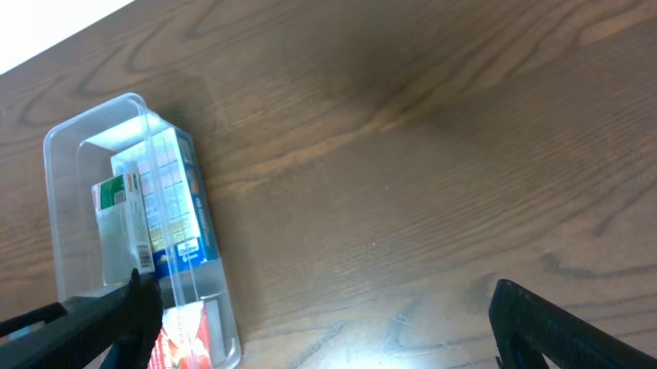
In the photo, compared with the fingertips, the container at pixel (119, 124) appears higher.
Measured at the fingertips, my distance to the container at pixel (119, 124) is 39 centimetres.
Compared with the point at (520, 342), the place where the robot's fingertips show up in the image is higher.
